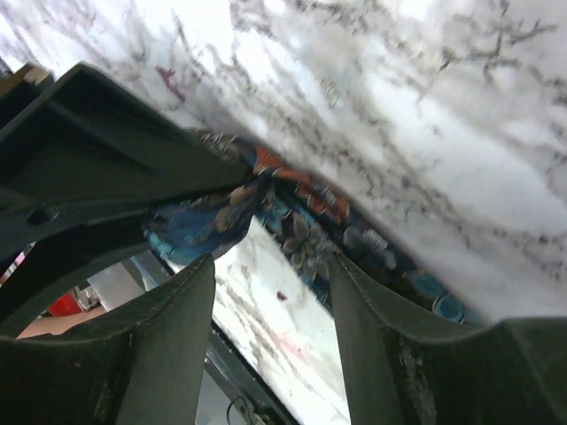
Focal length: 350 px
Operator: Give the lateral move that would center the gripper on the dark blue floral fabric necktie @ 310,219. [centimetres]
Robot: right 1.8 centimetres
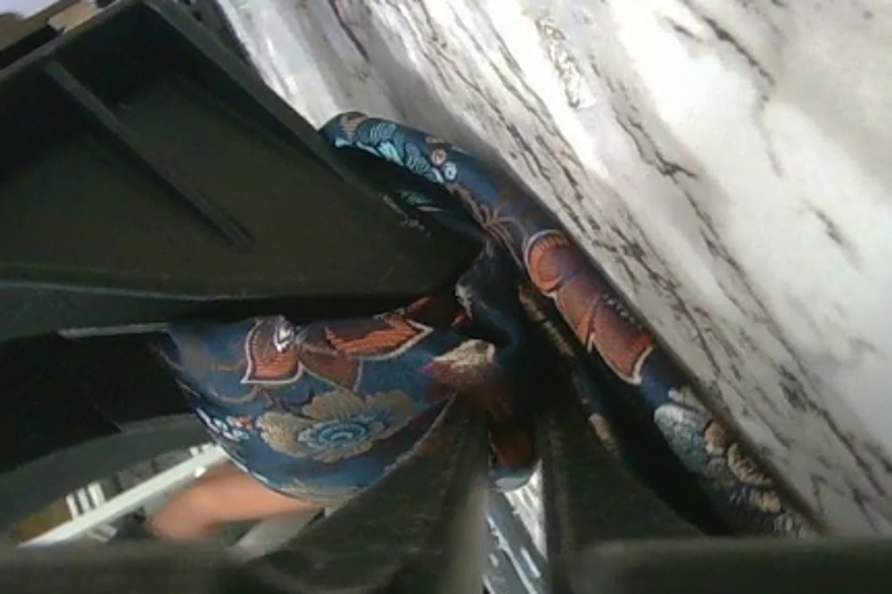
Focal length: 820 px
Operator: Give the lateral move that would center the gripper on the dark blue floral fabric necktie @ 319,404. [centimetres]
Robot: left 3.1 centimetres
